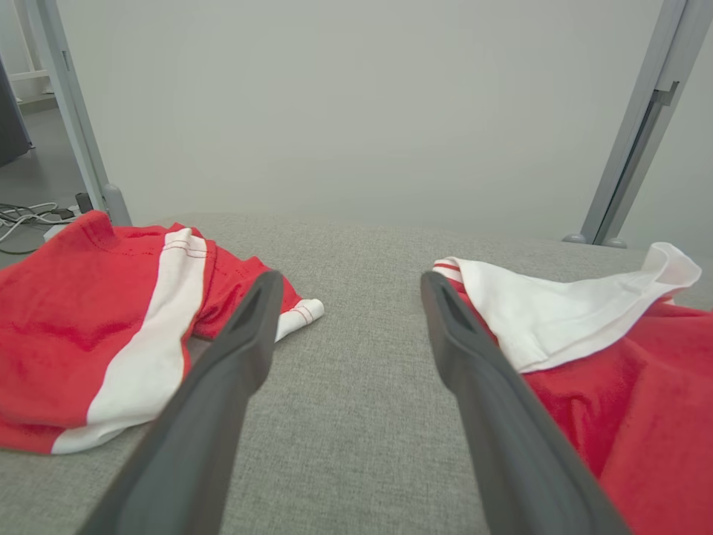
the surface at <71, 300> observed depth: 8 inches
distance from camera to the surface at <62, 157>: 64 inches
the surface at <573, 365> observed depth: 7 inches
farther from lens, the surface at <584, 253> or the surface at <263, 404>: The surface at <584, 253>
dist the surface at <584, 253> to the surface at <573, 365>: 9 inches
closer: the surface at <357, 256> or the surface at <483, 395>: The surface at <483, 395>
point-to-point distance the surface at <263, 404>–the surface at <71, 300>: 5 inches
